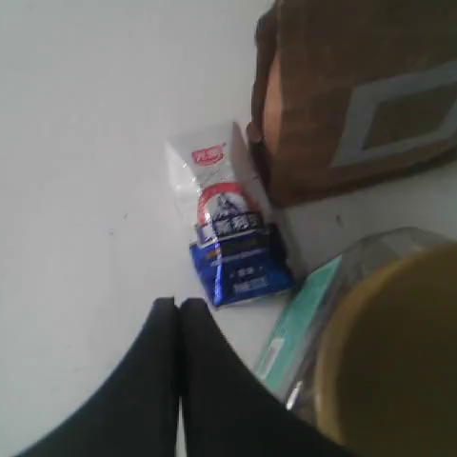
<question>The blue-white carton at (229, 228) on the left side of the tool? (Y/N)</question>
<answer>N</answer>
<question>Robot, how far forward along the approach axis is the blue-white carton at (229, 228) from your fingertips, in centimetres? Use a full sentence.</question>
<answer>The forward offset of the blue-white carton at (229, 228) from the gripper's fingertips along the gripper's axis is 12.9cm.</answer>
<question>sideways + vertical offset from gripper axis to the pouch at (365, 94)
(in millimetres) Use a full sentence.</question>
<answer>The sideways and vertical offset from the gripper's axis to the pouch at (365, 94) is 81mm right and 46mm up.</answer>
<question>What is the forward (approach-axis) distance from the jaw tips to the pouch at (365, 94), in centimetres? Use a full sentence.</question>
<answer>The along-axis distance from the fingertips to the pouch at (365, 94) works out to 10.5cm.</answer>
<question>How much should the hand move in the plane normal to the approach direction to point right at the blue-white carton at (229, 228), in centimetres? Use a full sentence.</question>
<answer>The sideways and vertical offset from the gripper's axis to the blue-white carton at (229, 228) is 2.9cm right and 2.7cm down.</answer>
